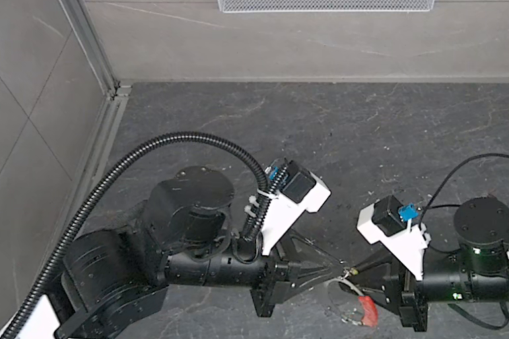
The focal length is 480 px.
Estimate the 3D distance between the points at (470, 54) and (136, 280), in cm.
101.5
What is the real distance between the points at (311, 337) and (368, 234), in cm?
41.7
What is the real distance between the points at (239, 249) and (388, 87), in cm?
81.8
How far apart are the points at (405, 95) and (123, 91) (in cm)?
72.2
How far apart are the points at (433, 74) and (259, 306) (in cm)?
90.1
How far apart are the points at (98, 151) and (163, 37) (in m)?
0.310
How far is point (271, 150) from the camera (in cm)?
110.0
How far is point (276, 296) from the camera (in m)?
0.467
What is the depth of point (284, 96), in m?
1.210
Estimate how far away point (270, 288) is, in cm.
46.3
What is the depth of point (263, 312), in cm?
47.1
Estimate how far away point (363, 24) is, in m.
1.128
